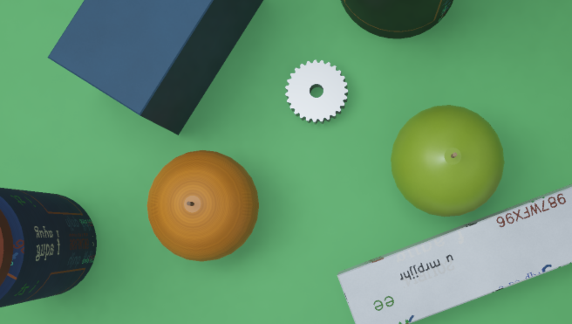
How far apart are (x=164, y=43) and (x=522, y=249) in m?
0.25

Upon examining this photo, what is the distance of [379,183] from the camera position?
0.52m

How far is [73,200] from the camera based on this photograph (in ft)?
1.77

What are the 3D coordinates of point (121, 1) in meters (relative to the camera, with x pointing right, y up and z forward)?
(-0.095, 0.093, 0.448)

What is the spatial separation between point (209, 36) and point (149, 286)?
0.582 ft

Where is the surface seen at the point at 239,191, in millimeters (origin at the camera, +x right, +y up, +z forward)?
(-29, -18, 473)

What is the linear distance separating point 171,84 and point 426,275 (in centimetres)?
19.4

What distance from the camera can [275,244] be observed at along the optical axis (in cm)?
52.2

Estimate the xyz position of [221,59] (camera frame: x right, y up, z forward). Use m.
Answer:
(-0.044, 0.070, 0.525)

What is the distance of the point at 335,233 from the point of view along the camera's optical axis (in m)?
0.52

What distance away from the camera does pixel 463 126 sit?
0.46m

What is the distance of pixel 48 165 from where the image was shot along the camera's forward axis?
21.35 inches

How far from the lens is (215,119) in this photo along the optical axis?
1.751ft

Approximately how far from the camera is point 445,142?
0.45 m

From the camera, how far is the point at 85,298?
53.2 cm
